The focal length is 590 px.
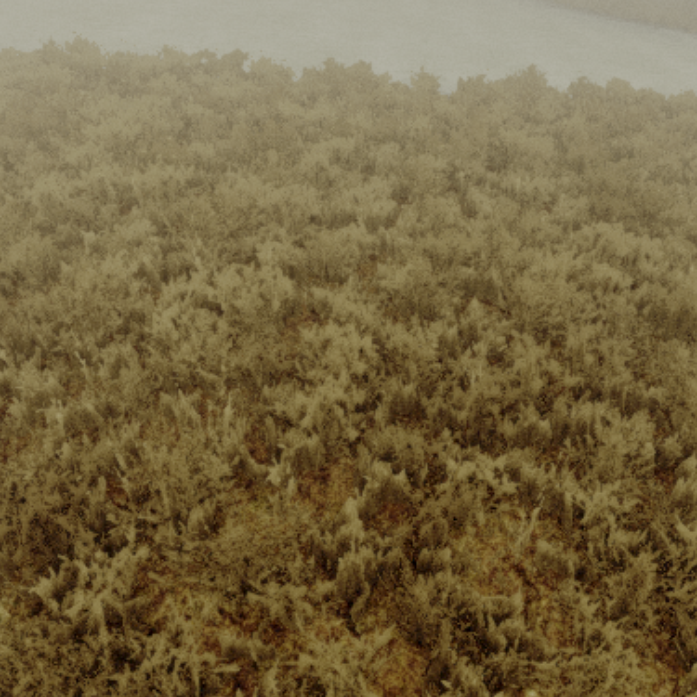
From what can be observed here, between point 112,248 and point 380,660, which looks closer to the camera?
point 380,660

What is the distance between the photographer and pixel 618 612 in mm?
3538

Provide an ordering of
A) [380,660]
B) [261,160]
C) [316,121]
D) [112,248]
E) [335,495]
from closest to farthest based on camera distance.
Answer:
[380,660]
[335,495]
[112,248]
[261,160]
[316,121]

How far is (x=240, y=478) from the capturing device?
4.50m

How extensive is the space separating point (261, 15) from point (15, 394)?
18.9 meters

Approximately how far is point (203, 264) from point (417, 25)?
18251 mm

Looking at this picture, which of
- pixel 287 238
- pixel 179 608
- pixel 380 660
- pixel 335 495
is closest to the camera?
pixel 380 660

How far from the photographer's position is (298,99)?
35.5 ft

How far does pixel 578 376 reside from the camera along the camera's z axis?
4.89 m

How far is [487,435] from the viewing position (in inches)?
176

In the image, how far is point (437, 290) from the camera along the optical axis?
5845 mm

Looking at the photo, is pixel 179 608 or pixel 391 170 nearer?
pixel 179 608

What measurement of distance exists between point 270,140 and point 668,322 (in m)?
5.71

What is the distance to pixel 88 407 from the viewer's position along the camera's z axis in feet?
15.4

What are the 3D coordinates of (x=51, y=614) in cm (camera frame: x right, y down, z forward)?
(-151, 136, 360)

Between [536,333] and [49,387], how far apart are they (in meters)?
4.19

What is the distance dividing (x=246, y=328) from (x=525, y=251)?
2917mm

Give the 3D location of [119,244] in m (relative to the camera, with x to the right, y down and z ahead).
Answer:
(-2.17, -1.06, 6.15)

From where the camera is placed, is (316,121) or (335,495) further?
(316,121)

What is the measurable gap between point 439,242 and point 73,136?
18.3ft

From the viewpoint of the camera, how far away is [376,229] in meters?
7.32

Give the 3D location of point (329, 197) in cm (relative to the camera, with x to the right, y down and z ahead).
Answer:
(-20, -199, 773)

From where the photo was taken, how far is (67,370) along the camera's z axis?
5.37 m
